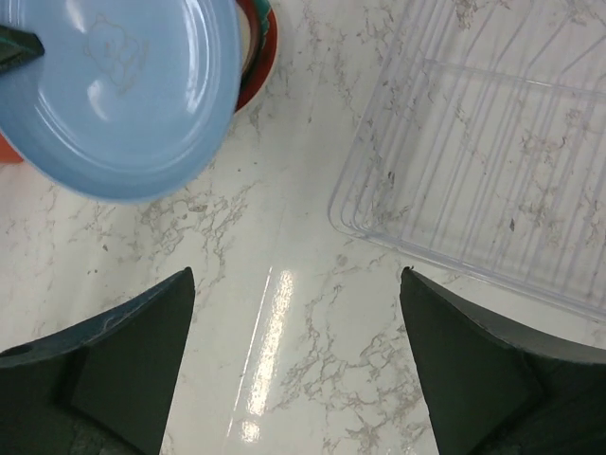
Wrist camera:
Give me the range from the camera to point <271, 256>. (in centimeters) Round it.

43 cm

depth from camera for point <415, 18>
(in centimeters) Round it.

43 cm

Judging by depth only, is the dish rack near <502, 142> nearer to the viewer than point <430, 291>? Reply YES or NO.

NO

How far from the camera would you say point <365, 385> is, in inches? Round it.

15 in

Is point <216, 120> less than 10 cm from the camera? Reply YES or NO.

NO

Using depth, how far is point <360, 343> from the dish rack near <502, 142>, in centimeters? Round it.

26 cm

